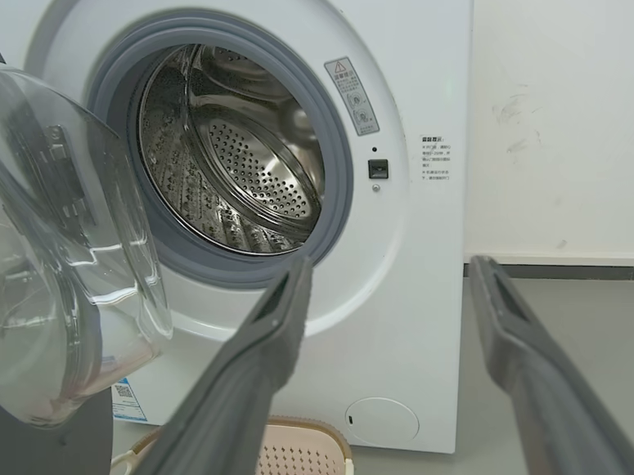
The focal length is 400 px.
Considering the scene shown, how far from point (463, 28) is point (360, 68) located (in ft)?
0.357

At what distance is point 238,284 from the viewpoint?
58.8 cm

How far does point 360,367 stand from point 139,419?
17.74 inches

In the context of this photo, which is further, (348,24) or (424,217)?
(424,217)

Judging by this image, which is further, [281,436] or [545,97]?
[545,97]

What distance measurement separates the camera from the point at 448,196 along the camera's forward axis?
0.431 metres

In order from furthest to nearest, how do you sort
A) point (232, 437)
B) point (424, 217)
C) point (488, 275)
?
point (424, 217) → point (488, 275) → point (232, 437)

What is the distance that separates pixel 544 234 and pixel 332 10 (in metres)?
0.866

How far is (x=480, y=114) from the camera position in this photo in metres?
0.936

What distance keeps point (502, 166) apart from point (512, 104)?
0.151 metres

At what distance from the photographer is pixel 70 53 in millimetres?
518

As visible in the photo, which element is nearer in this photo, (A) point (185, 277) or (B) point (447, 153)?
(B) point (447, 153)

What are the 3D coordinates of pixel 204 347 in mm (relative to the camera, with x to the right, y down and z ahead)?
(-167, 166, 634)

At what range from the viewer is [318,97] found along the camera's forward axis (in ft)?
1.464

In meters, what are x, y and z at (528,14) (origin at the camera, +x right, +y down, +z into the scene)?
(0.453, -0.487, 0.824)

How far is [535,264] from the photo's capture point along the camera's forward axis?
40.88 inches

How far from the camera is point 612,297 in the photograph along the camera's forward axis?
93.4cm

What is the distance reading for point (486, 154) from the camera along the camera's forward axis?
0.973m

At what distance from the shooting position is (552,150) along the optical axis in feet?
3.009

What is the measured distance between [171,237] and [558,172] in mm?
875

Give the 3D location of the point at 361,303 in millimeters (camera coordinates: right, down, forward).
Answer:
(56, 87, 525)

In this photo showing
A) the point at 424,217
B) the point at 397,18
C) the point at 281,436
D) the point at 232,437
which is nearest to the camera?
the point at 232,437

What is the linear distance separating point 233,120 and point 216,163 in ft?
0.361
